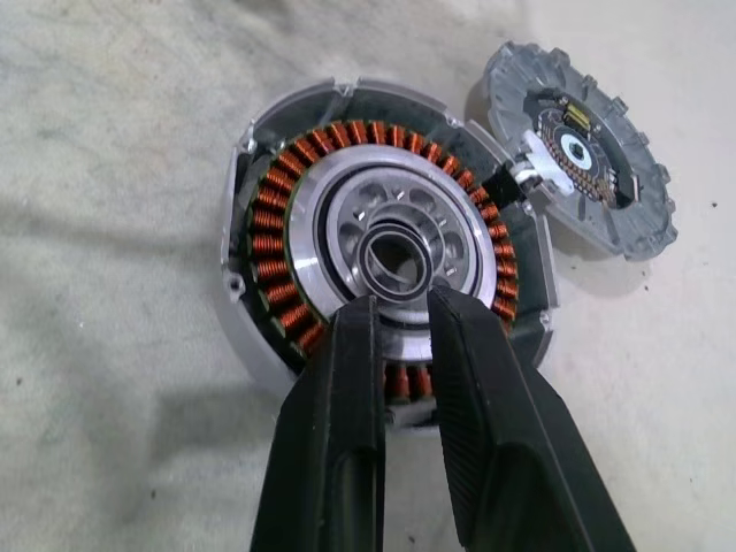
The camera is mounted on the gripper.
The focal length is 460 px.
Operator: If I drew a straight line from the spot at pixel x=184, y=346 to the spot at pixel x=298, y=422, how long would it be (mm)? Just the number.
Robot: 61
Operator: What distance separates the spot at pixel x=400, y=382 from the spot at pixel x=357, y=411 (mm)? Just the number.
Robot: 45
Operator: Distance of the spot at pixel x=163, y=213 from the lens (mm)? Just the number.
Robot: 121
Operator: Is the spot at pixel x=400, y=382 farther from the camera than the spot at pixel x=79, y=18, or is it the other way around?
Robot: spot at pixel x=79, y=18
